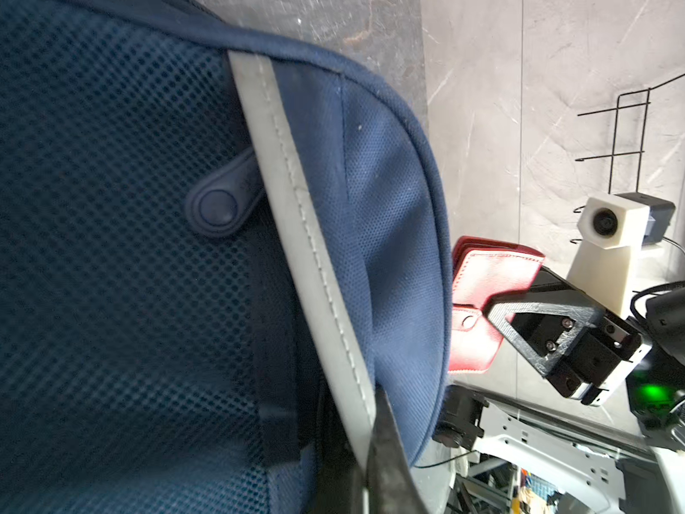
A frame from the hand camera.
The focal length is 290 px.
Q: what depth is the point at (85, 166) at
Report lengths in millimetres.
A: Approximately 62 millimetres.
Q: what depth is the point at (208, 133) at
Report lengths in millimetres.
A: Approximately 68 millimetres.
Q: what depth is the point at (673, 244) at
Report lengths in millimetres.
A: Approximately 476 millimetres.
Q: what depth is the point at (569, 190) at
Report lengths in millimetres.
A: Approximately 552 millimetres.
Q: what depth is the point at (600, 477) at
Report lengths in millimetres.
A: Approximately 370 millimetres.
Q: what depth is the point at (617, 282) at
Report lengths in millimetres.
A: Approximately 192 millimetres.
